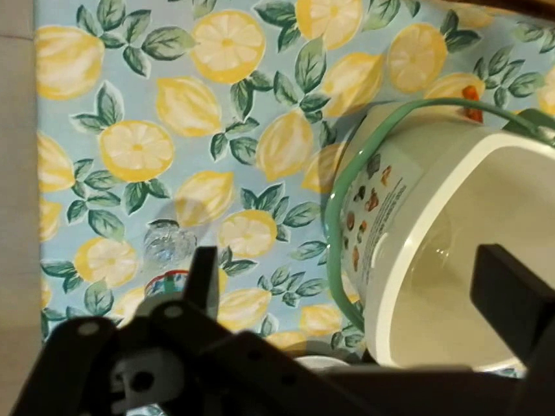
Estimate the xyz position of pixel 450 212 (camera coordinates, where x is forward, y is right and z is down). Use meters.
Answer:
(0.605, 0.217, 0.005)

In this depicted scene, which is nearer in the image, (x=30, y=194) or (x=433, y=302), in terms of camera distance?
(x=433, y=302)

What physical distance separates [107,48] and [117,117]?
71mm

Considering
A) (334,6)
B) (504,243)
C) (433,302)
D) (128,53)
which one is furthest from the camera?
(433,302)

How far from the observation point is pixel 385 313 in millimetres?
460

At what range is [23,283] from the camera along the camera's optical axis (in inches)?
55.81

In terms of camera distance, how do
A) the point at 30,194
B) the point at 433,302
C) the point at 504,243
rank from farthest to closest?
1. the point at 30,194
2. the point at 433,302
3. the point at 504,243

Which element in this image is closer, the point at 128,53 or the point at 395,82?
the point at 128,53

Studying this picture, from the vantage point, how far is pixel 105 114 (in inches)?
19.31

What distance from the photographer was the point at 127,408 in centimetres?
11.2

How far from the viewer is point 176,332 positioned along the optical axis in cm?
10.7

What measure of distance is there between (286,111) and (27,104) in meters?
0.904

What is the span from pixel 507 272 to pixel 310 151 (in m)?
0.451

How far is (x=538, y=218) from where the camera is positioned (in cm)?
50.4

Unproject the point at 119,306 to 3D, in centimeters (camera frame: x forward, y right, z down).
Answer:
(62.1, -20.9, 13.0)

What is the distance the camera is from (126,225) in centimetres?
56.2

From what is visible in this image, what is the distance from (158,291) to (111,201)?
0.149m

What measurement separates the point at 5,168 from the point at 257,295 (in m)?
0.919

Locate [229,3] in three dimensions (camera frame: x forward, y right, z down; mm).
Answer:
(471, -48, -204)

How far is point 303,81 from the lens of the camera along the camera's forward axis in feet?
1.751

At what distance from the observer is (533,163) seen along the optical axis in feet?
1.443

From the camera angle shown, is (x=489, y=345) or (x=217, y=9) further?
(x=489, y=345)

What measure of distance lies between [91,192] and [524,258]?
0.478 metres
